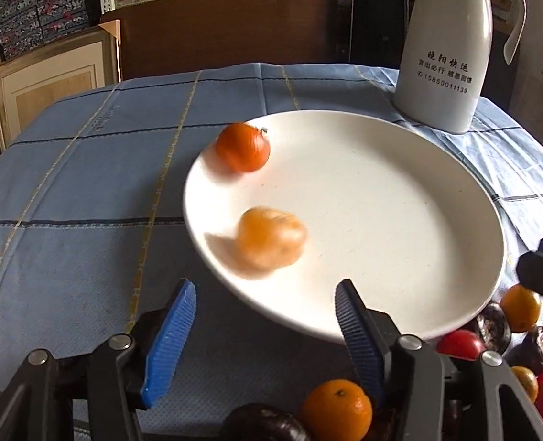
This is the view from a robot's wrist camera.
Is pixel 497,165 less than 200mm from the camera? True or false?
False
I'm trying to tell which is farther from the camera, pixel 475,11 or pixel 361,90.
pixel 361,90
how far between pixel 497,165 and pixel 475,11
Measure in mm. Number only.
222
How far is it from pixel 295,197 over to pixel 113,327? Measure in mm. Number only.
174
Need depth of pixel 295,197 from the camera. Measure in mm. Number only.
247
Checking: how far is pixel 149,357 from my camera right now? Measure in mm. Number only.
70
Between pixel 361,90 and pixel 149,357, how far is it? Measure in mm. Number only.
497
